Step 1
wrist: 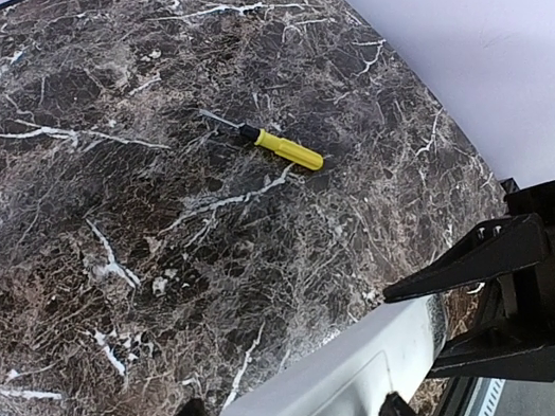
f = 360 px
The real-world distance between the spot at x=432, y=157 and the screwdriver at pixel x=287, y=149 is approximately 29.2 cm.
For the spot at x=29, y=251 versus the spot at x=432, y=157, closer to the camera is the spot at x=29, y=251.
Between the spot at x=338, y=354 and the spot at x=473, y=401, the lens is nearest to the spot at x=338, y=354.
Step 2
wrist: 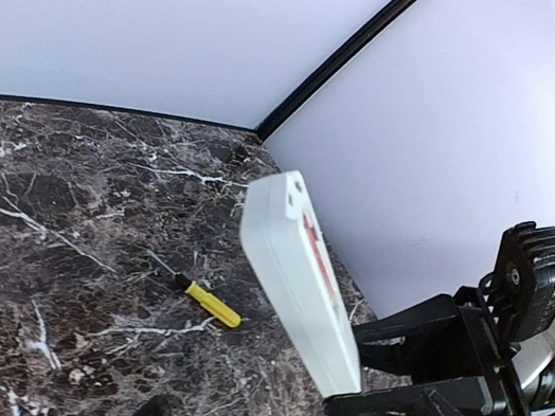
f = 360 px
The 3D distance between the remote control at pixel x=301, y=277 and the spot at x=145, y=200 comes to 42.0 cm.
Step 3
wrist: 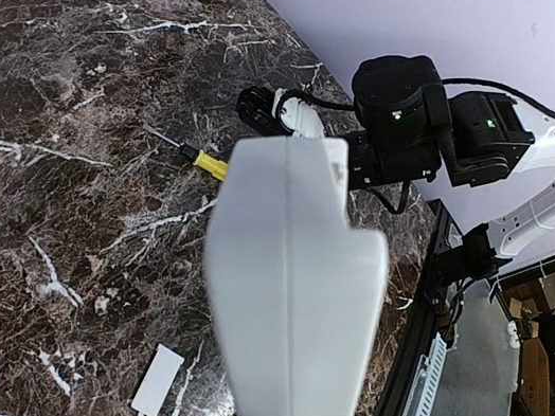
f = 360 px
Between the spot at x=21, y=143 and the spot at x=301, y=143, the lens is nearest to the spot at x=301, y=143.
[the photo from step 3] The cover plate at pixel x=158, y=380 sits 26.8 cm from the camera.
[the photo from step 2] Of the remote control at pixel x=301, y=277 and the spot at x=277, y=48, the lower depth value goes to the remote control at pixel x=301, y=277.
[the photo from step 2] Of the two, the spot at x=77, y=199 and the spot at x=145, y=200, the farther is the spot at x=145, y=200.
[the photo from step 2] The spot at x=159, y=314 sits 38.6 cm from the camera.
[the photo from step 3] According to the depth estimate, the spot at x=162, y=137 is 37.8 cm from the camera.
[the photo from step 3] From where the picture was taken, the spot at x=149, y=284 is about 30.4 cm away.
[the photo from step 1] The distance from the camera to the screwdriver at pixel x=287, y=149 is 38.7 cm.
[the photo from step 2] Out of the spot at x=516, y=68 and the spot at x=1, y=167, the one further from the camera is the spot at x=516, y=68.
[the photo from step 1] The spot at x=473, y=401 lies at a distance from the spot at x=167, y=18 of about 64.4 cm.
